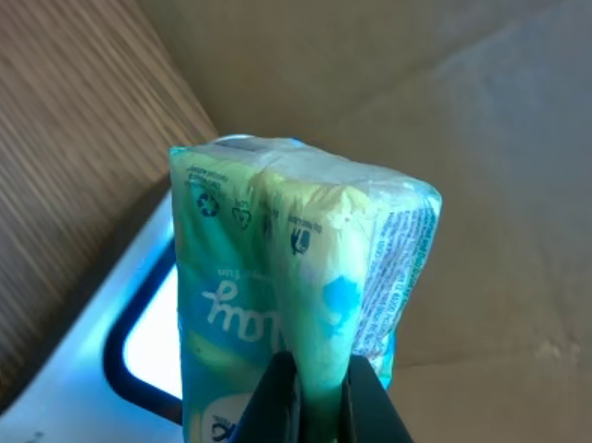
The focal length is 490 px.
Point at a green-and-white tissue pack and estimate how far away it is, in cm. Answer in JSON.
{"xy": [306, 225], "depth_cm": 7.9}
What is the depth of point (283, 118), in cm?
25.9
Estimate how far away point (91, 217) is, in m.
0.210
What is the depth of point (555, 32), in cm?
17.9
